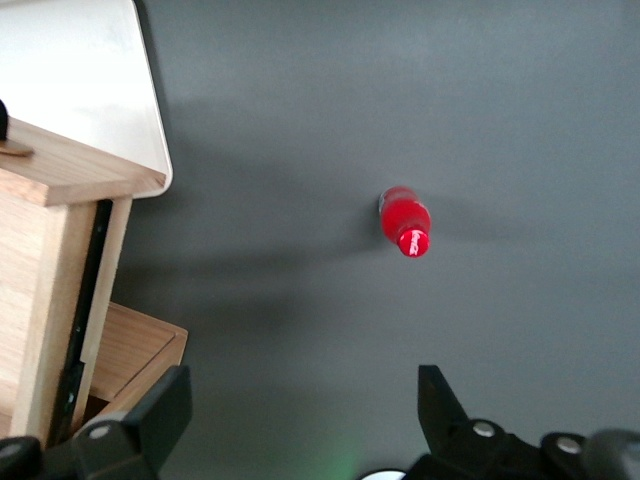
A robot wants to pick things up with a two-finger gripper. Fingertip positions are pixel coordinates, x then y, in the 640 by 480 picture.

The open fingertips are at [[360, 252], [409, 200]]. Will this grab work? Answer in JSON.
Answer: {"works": false, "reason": "slips"}

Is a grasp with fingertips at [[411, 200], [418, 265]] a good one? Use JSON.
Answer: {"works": true}

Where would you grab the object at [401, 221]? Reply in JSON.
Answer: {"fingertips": [[403, 267], [412, 198]]}

